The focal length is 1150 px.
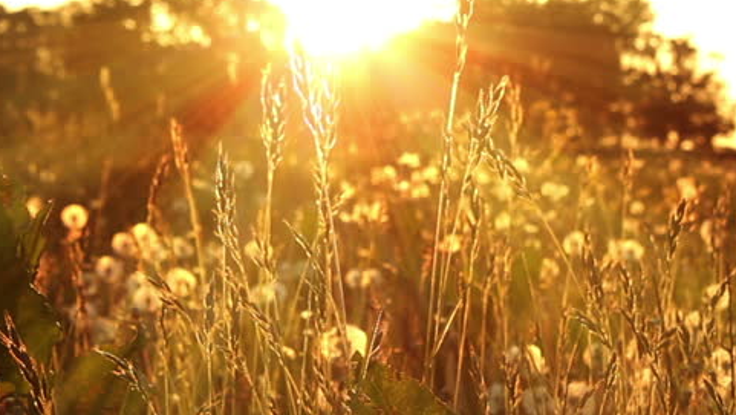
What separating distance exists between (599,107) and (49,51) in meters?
15.3

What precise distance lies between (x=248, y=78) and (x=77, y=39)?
18137 mm

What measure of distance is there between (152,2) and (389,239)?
32.3m

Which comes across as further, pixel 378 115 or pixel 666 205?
pixel 378 115

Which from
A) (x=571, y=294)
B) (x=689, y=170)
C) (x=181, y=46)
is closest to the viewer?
(x=571, y=294)

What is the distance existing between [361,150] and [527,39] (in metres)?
36.5

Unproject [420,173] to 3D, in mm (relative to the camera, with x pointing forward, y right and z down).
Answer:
(5831, 265, -171)

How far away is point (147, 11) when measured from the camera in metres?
35.6

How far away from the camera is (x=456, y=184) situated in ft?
16.8

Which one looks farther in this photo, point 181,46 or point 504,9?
point 504,9

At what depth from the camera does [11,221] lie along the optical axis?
1831 millimetres

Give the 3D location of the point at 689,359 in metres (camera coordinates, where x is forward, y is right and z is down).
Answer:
(1.47, 0.42, 0.20)

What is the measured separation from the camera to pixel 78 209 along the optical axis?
3.85 metres

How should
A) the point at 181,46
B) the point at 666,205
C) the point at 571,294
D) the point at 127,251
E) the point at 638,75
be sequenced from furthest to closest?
the point at 638,75 → the point at 181,46 → the point at 666,205 → the point at 127,251 → the point at 571,294

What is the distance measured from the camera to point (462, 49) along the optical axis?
1.50 metres

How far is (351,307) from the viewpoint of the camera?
3.29 metres

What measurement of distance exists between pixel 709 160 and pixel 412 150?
5059mm

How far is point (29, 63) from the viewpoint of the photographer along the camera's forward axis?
92.6ft

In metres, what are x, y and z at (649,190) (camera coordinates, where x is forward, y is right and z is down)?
(7.49, 1.86, -0.11)

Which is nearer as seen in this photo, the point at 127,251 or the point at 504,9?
the point at 127,251

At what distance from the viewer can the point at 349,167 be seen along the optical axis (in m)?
7.29

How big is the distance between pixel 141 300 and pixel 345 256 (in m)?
1.26

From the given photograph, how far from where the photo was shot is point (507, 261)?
6.70 ft
